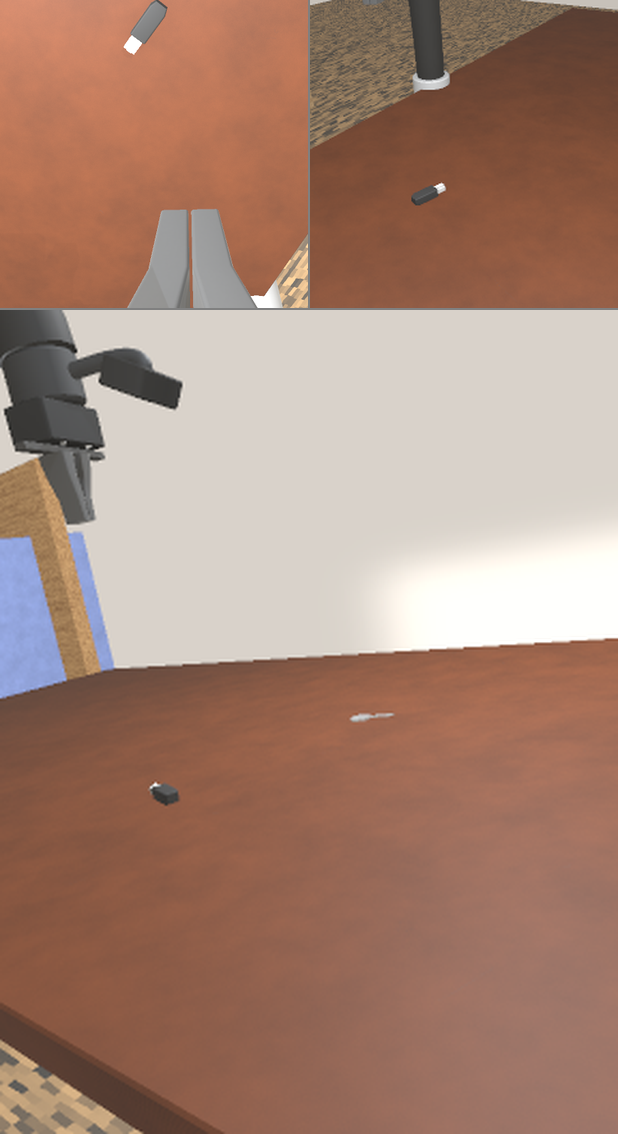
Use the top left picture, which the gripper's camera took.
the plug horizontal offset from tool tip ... Left by 3.6 cm.
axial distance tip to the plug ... 26.5 cm.
